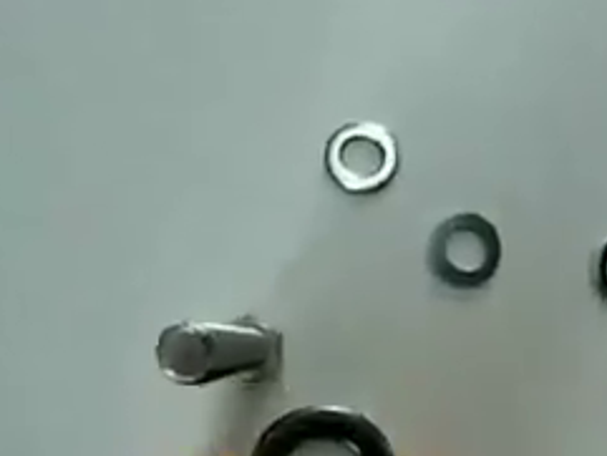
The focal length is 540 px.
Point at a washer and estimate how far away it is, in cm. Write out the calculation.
Location: (371, 134)
Opposite edges: (326, 157), (396, 157)
Size in the image = 396 - 326 = 70 px
Actual size ~ 1.9 cm
Distance = focal length * actual size / size in the image = 540 * 1.9 / 70 = 14.7 cm
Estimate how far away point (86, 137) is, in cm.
14.7
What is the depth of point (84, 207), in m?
0.142
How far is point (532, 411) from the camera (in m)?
0.127
